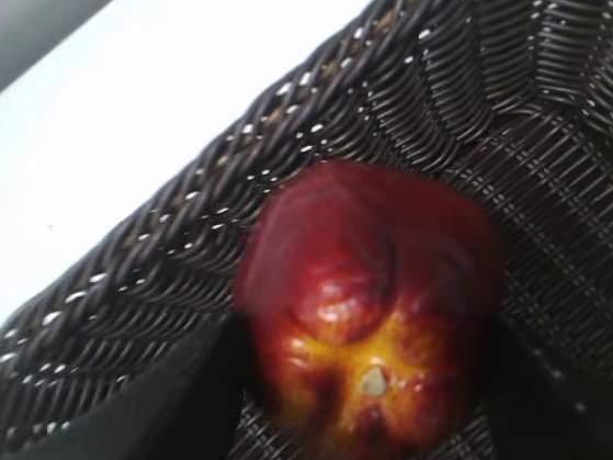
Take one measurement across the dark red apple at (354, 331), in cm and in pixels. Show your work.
Physical span ≈ 6.6 cm
Edge pixels: (318, 454), (403, 172)
Span in pixels = √((403 - 318)² + (454 - 172)²) = 295 px
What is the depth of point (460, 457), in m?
0.207
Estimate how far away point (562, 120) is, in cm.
20.7
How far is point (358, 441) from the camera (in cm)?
11.2
